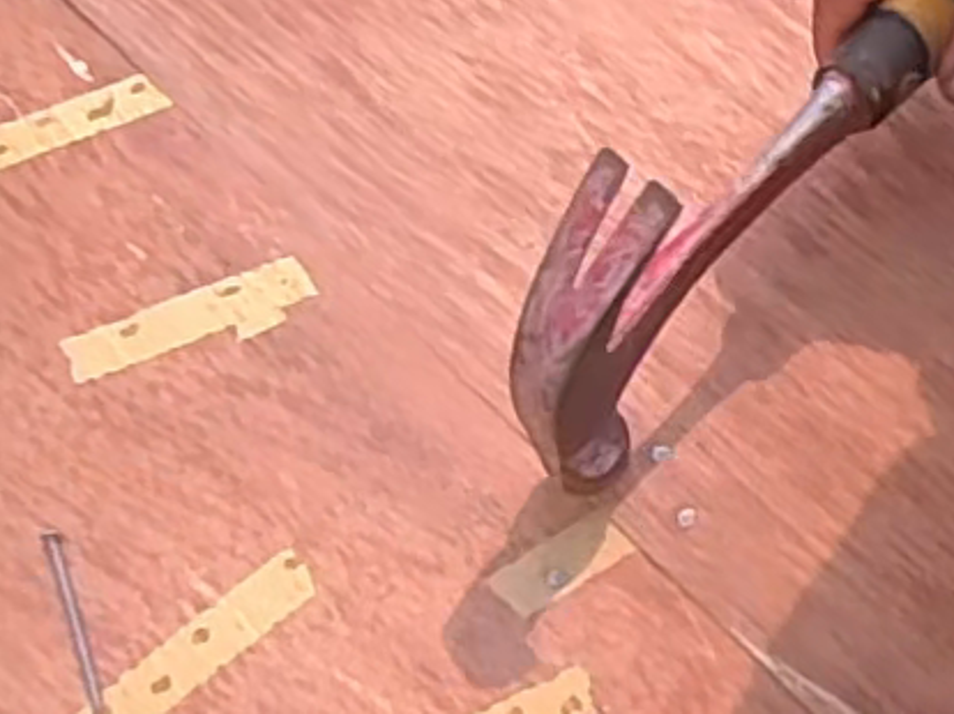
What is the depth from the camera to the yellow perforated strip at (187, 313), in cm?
39.6
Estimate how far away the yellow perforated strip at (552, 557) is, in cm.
36.8
